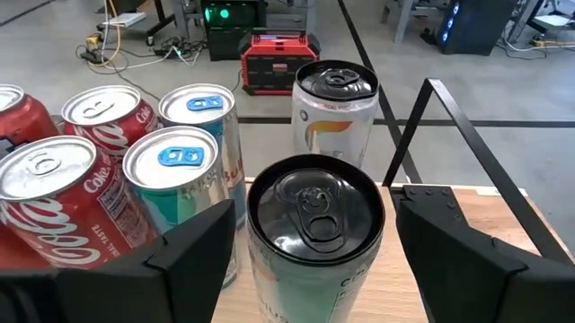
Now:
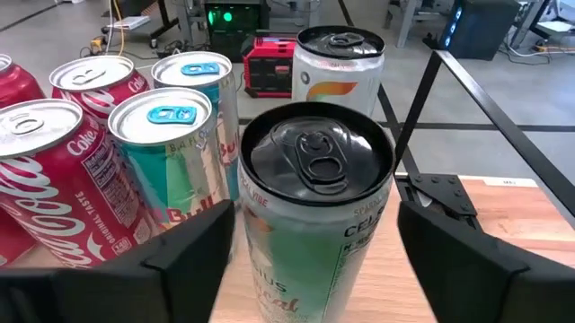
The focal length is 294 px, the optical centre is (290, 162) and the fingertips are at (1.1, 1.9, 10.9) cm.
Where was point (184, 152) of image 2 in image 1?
[194, 193]
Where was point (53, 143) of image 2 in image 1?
[71, 183]
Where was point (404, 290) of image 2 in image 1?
[398, 304]
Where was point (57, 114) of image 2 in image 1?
[72, 150]
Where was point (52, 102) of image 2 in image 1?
[67, 139]
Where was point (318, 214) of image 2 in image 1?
[317, 272]
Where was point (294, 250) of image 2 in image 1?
[295, 295]
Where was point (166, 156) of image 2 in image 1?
[177, 198]
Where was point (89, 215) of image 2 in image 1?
[104, 244]
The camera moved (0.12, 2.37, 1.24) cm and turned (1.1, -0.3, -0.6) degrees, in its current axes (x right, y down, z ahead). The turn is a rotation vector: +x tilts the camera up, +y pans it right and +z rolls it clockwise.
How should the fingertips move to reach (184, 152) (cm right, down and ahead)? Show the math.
In image 1: (194, 193)
Lens distortion: small
Without the rotation = (194, 193) rotated by (-1.1, 0.3, 0.6) degrees = (195, 198)
Parallax in y = 198 - 152 = 46 px
Pixels from centre = 198 - 162 = 36 px
Depth = (focal length · move down - pixels from centre · move ahead) / parallax = (294 · 2.37 - 36 · 1.24) / 46 = (696.78 - 44.64) / 46 = 652.14 / 46 = 14.2 cm
Right of the camera = (x - centre x) · depth / focal length = (184 - 290) · 14.2 / 294 = -5.1 cm
Down from the camera = (y - centre y) · depth / focal length = (152 - 162) · 14.2 / 294 = -0.5 cm
From the fingertips = (right, down, depth) - fingertips = (-5.1, -0.5, 14.2) - (1.1, 1.9, 10.9) = (-6.2, -2.4, 3.3) cm
Is that point where the fingertips would close? no
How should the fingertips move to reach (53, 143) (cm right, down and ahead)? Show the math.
In image 1: (71, 183)
Lens distortion: small
Without the rotation = (71, 183) rotated by (-1.1, 0.3, 0.6) degrees = (73, 186)
Parallax in y = 186 - 143 = 43 px
Pixels from centre = 186 - 162 = 24 px
Depth = (focal length · move down - pixels from centre · move ahead) / parallax = (294 · 2.37 - 24 · 1.24) / 43 = (696.78 - 29.76) / 43 = 667.02 / 43 = 15.5 cm
Right of the camera ≈ -12.7 cm
Down from the camera ≈ -1.1 cm
From the fingertips = (right, down, depth) - fingertips = (-12.7, -1.1, 15.5) - (1.1, 1.9, 10.9) = (-13.8, -3.0, 4.6) cm
Is that point where the fingertips would close? no
